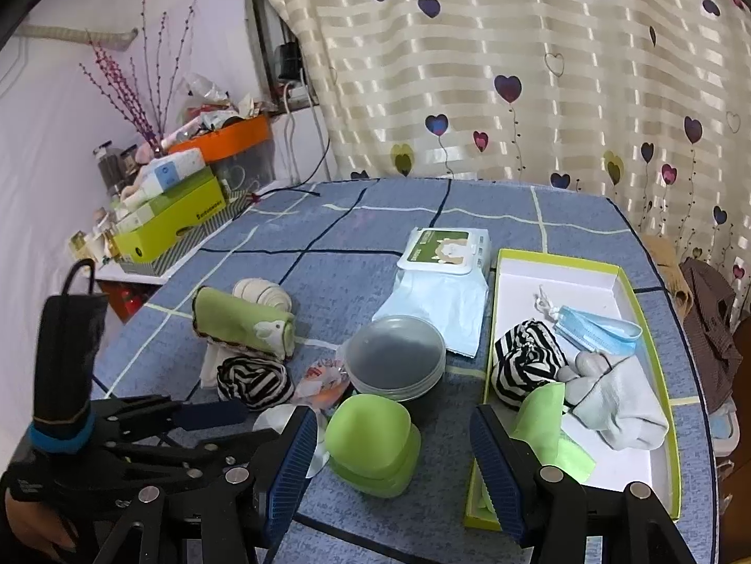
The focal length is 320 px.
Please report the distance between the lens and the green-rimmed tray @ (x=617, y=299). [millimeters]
296 mm from the camera.
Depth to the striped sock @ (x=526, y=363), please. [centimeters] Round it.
Depth: 21 cm.
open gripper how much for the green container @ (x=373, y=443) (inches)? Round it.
About 2 in, judging by the image.
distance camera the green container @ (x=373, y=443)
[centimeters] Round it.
Depth: 17 cm.
